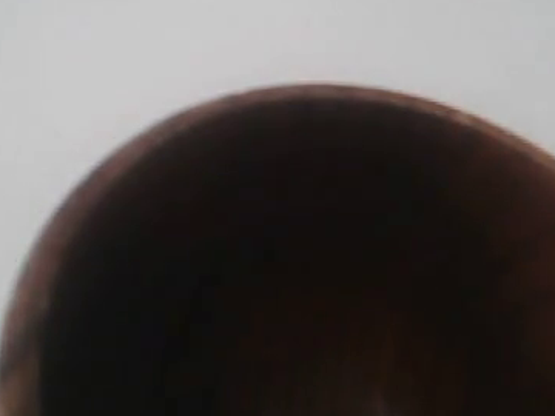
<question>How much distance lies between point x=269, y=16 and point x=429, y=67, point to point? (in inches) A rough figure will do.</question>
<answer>2 inches</answer>
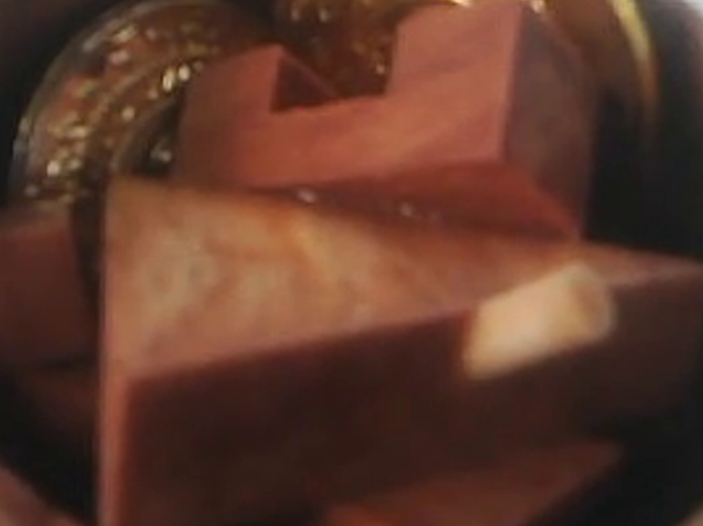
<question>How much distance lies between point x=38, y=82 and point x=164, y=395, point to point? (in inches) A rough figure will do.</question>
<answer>2 inches</answer>
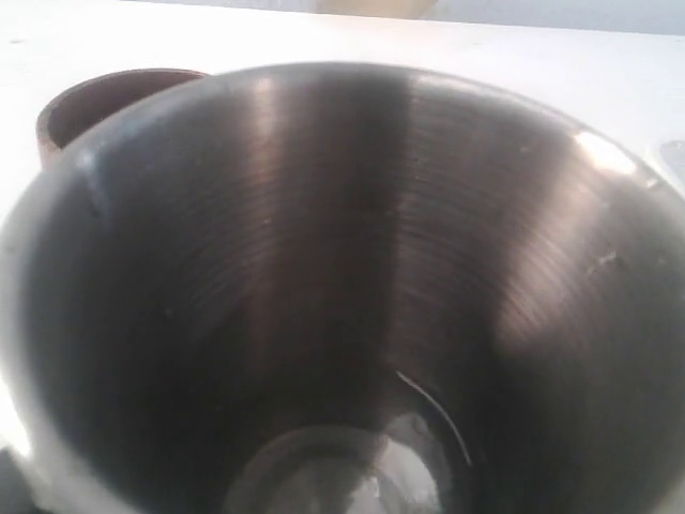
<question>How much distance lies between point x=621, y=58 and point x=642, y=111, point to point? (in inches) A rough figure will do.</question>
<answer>4 inches</answer>
